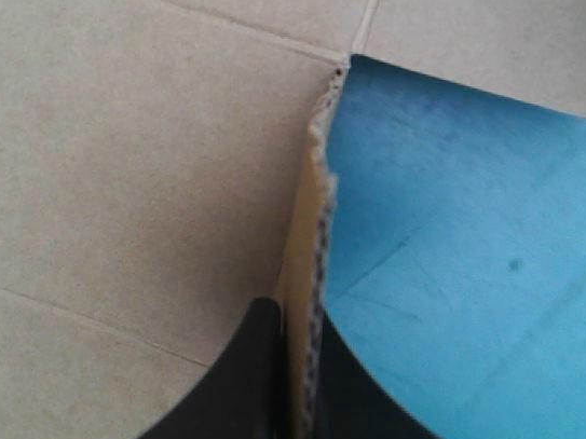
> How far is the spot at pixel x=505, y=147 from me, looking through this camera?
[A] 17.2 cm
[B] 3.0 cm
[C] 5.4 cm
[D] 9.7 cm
[A]
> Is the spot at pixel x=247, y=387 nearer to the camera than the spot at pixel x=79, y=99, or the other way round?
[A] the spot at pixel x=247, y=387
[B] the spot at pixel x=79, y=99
[A]
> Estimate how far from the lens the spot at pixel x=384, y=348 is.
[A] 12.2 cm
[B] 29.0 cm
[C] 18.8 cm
[C]
